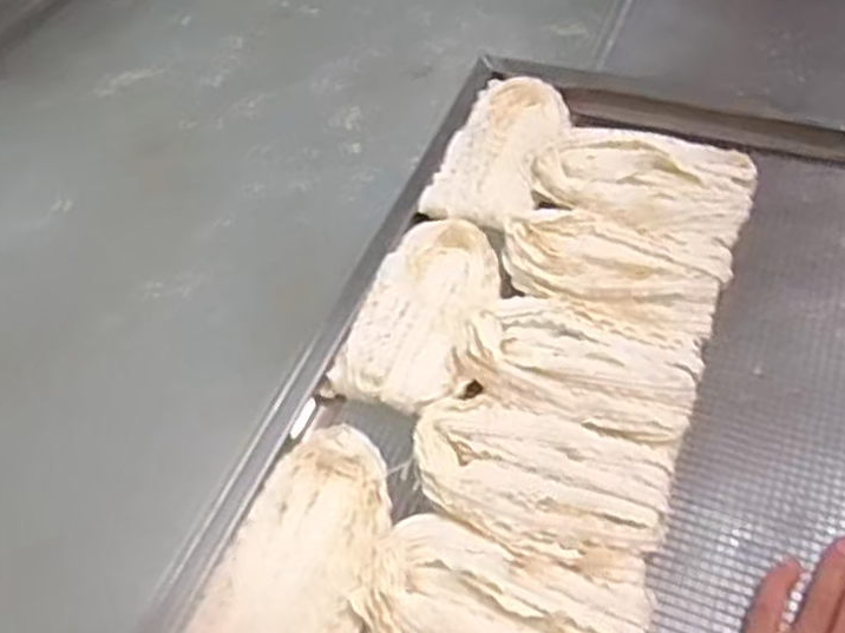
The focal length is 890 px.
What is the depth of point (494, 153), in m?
0.723
